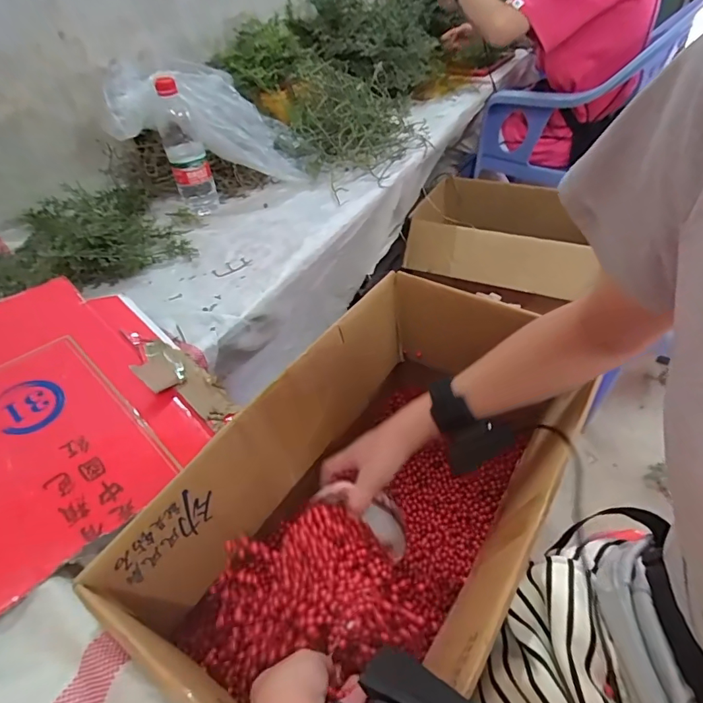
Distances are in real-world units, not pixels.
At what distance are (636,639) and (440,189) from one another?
1178mm

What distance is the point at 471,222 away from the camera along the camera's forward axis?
1.168m

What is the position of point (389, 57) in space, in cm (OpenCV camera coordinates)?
(9.1, -70.9, 111.1)

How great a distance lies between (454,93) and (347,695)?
127.9 centimetres

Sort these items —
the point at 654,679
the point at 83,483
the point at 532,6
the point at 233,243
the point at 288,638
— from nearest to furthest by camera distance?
1. the point at 654,679
2. the point at 288,638
3. the point at 83,483
4. the point at 233,243
5. the point at 532,6

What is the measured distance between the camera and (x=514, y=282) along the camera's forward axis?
1180 mm

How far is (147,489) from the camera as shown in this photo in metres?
0.441

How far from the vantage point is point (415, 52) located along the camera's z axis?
113.1cm

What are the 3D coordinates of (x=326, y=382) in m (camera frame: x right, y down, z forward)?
(-0.028, 0.035, 0.521)

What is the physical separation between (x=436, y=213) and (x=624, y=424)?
71.7 centimetres

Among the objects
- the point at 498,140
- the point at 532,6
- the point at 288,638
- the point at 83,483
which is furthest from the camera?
the point at 498,140

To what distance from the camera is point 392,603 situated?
0.404m

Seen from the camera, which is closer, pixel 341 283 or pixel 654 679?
pixel 654 679

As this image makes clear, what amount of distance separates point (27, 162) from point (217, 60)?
46.0cm

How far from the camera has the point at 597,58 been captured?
1139 millimetres

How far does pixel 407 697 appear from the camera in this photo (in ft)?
0.804

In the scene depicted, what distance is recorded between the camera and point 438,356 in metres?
0.621

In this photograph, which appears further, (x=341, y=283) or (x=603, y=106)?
(x=603, y=106)

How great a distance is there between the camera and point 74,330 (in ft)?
1.776

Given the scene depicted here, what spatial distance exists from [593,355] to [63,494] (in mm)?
477

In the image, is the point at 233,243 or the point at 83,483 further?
the point at 233,243

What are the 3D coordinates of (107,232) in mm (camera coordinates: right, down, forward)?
(-363, -178, 688)

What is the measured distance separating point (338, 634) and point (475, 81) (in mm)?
1327
